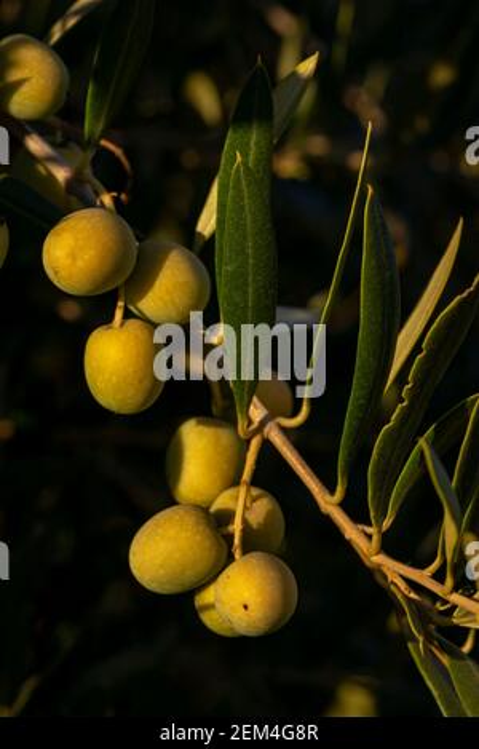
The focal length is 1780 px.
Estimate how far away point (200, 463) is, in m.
0.408
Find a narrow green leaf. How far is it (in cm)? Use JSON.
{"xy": [371, 336], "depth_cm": 38.6}
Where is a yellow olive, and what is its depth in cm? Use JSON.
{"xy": [176, 550], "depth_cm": 38.8}
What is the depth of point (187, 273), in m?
0.397
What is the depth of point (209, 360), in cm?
41.4
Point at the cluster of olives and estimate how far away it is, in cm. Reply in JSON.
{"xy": [205, 532], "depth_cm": 39.1}
